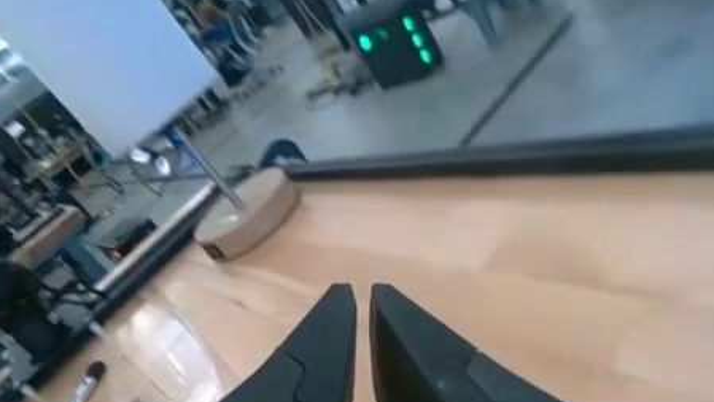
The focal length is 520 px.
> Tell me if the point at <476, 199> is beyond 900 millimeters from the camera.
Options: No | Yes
No
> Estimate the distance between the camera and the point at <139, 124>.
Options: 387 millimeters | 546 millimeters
546 millimeters
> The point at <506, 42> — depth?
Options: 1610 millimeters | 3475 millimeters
3475 millimeters
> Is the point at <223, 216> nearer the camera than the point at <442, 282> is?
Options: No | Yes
No
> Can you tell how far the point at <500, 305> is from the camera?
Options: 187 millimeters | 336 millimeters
336 millimeters
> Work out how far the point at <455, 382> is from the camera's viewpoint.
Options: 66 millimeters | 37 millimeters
66 millimeters
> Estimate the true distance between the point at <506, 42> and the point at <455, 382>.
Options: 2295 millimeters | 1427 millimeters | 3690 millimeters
3690 millimeters
